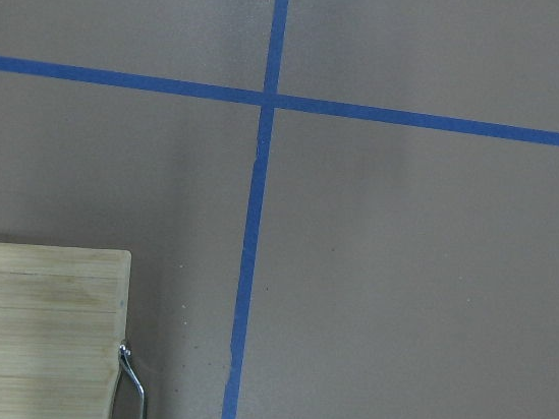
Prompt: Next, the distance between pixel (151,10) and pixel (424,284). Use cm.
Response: 29.0 centimetres.

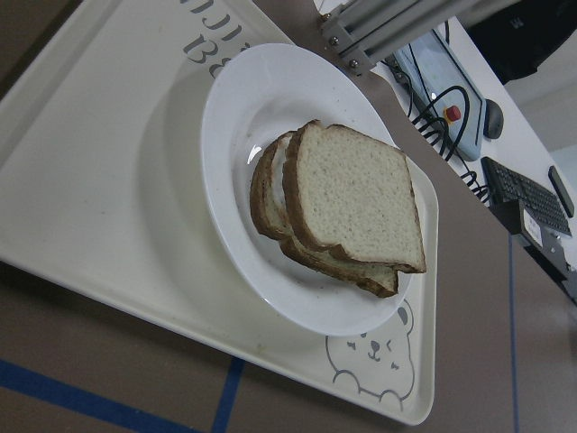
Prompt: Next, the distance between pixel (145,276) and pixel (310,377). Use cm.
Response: 13.5 centimetres.

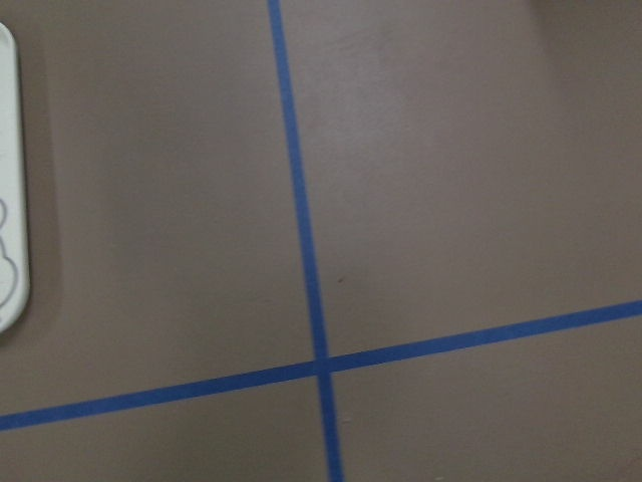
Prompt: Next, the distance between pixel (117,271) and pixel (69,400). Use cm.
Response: 9.4 centimetres.

